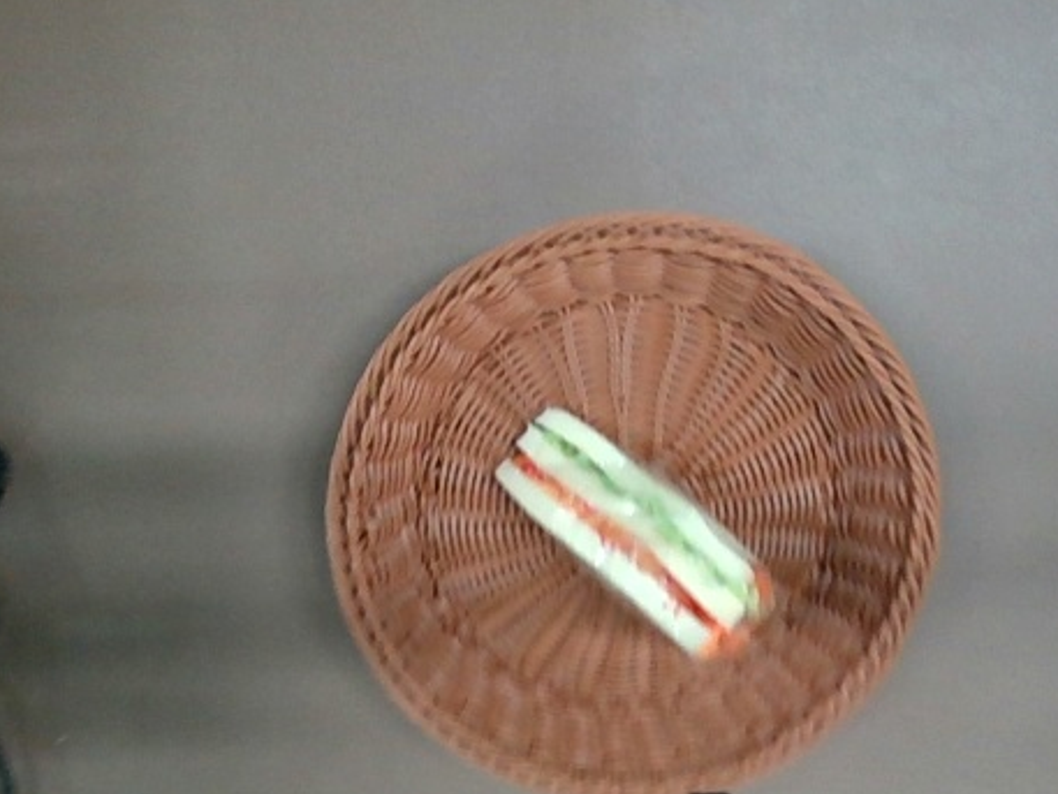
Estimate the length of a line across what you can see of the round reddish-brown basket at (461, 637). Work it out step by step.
True span ≈ 29.2 cm
Opposite edges: (327, 509), (938, 509)
Span in pixels = 938 − 327 = 611 px
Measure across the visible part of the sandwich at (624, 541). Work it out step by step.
True span ≈ 5.0 cm
Opposite edges: (597, 573), (670, 489)
Span in pixels = √((670 − 597)² + (573 − 489)²) = 111 px
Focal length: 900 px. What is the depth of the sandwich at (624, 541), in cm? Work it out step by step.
Distance = focal length × true span ÷ span in pixels = 900 × 5.0 ÷ 111 = 40.5 cm
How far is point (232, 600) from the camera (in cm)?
49.6
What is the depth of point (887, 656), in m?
0.449
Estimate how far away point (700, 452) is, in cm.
45.9
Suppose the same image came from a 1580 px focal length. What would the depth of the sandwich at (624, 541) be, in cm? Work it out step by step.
Distance = focal length × true span ÷ span in pixels = 1580 × 5.0 ÷ 111 = 71.2 cm
